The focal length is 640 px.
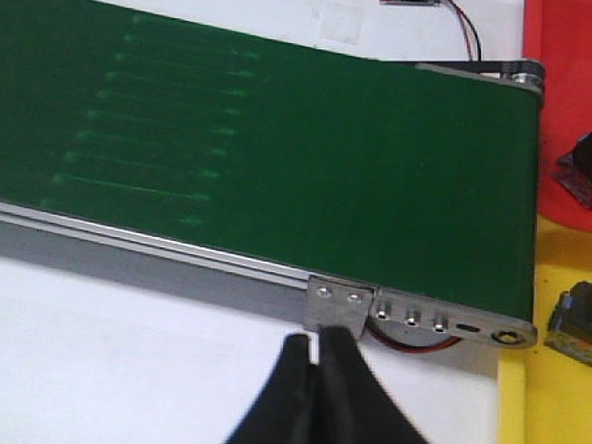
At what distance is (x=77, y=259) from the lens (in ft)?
1.28

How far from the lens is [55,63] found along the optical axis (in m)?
0.37

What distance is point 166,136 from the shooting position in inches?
13.82

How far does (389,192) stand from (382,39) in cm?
19.9

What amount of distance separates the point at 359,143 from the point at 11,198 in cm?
18.3

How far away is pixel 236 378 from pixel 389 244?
11.5cm

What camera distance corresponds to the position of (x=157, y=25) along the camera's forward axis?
0.39m

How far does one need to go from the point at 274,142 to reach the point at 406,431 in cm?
28.2

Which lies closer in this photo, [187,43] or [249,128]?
[249,128]

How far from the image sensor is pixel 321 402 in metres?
0.09

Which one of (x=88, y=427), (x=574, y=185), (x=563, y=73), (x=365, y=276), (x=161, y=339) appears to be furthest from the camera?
(x=563, y=73)

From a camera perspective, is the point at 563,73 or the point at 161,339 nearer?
the point at 161,339

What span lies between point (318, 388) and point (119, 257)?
320 millimetres

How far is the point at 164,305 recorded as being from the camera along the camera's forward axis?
1.241 feet

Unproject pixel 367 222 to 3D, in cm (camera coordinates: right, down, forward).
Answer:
(3.7, 0.0, 33.0)

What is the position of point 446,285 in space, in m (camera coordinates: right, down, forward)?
(0.074, 0.031, 0.314)

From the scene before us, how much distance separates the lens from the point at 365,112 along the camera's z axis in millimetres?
366

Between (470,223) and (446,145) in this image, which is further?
(446,145)

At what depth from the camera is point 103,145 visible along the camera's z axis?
34.6 cm

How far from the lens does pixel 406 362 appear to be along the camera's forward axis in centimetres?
36.8

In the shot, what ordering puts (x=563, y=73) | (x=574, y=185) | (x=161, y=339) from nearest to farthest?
(x=161, y=339), (x=574, y=185), (x=563, y=73)

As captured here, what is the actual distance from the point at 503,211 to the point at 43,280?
10.40 inches

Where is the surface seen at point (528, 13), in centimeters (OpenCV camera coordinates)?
(16.8, -15.0, 45.8)
